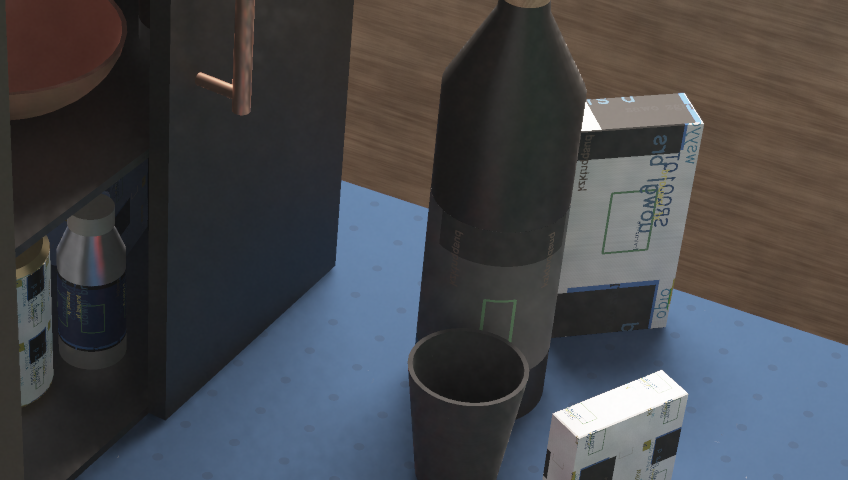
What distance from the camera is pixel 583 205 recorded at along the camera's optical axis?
1.405 m

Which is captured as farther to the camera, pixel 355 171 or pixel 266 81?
pixel 355 171

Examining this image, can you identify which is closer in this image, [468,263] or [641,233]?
[468,263]

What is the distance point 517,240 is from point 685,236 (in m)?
0.556

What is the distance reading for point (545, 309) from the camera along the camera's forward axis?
1.355m

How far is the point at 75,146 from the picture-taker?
49.10 inches

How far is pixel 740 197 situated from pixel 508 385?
0.524 metres

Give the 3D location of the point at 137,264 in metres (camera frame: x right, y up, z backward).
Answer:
(-0.199, -0.017, -1.489)

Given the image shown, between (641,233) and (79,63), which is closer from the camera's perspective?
(79,63)

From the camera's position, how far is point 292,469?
1341 millimetres

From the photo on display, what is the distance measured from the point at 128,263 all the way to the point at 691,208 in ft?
1.786

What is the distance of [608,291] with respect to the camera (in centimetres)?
145.6

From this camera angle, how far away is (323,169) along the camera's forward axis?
1437mm

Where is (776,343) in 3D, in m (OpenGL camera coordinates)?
(0.245, -0.072, -1.485)

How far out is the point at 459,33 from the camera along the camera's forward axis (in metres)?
1.822

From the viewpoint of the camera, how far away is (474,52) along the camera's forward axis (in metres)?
1.262

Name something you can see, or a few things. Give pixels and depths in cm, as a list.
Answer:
- cup [463,426]: 128.3 cm
- bottle [92,288]: 135.5 cm

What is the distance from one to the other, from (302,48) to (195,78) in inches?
4.84
